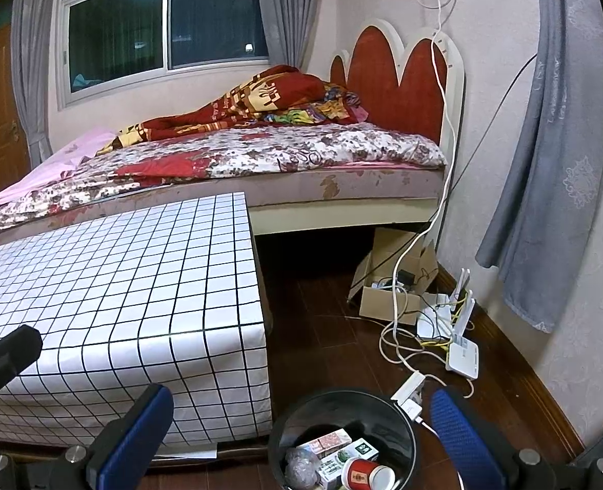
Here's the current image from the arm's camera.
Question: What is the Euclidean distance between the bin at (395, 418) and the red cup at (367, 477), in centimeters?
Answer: Measured in 3D, the distance from the bin at (395, 418) to the red cup at (367, 477) is 11.5 centimetres.

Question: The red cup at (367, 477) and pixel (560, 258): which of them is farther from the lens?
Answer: In this photo, of the red cup at (367, 477) and pixel (560, 258), the more distant one is pixel (560, 258).

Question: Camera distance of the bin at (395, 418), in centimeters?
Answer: The camera sees the bin at (395, 418) at a depth of 46.4 centimetres.

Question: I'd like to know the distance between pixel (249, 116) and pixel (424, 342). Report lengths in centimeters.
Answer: Straight-line distance, pixel (249, 116) to pixel (424, 342): 140.3 centimetres.

